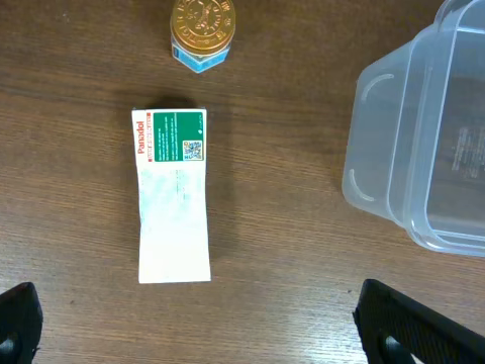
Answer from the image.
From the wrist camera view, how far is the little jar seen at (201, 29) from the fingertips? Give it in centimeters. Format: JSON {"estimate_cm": 16.4}
